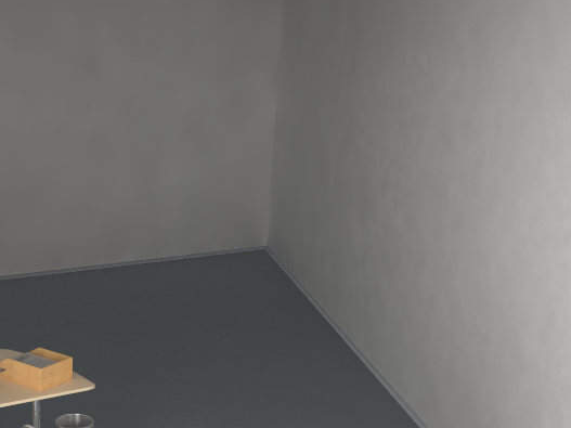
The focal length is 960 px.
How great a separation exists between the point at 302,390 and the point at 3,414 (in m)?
2.09

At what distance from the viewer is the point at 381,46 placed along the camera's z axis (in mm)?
7343

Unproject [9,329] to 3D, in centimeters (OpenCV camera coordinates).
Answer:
(-225, 94, 764)

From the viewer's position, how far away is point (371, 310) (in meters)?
7.45

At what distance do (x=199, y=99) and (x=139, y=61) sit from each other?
0.86 m

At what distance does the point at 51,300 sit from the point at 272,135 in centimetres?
355

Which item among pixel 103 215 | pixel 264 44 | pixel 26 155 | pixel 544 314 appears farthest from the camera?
pixel 264 44

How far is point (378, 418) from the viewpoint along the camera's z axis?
21.1 feet

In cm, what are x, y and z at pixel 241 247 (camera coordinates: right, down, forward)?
(-51, 38, 1099)

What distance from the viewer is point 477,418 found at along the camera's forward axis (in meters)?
5.56

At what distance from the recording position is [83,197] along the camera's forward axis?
9.57 meters

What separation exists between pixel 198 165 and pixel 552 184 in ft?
19.8

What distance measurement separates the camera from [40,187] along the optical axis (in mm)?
9238

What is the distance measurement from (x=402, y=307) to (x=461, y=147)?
4.60 ft

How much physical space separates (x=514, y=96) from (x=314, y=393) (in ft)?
8.64

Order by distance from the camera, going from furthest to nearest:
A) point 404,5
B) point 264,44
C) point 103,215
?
point 264,44 → point 103,215 → point 404,5

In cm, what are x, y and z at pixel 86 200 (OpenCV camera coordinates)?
(-201, -13, 959)

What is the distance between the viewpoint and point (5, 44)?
876 centimetres

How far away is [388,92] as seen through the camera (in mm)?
7177

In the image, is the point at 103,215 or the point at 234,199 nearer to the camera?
the point at 103,215

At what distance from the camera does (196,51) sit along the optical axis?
10.1 m

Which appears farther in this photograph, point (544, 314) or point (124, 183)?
point (124, 183)

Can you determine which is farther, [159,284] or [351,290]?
[159,284]
